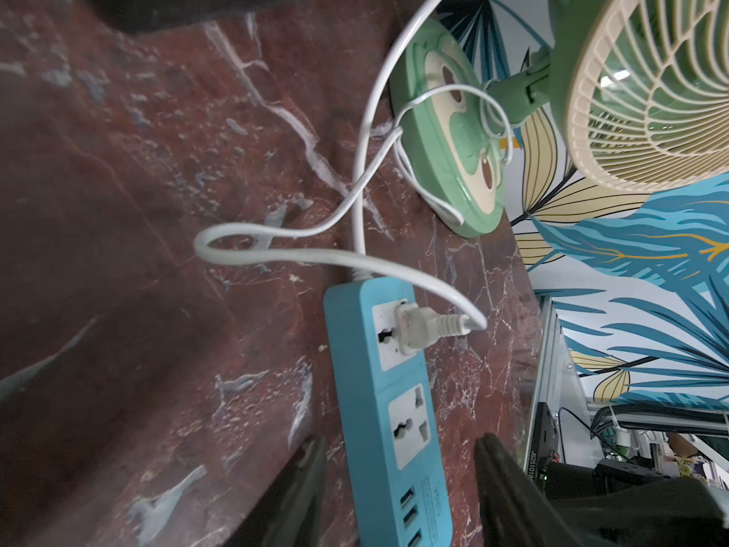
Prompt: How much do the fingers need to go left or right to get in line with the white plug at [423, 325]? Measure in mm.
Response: 14 millimeters to the right

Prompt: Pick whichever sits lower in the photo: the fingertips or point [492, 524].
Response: point [492, 524]

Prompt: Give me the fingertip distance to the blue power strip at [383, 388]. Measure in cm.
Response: approx. 7.0 centimeters

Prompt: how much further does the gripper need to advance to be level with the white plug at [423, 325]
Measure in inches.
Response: approx. 3.1 inches

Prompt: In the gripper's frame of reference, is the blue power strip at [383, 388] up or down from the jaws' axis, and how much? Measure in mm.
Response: 38 millimeters down

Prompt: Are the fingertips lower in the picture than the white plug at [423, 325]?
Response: yes

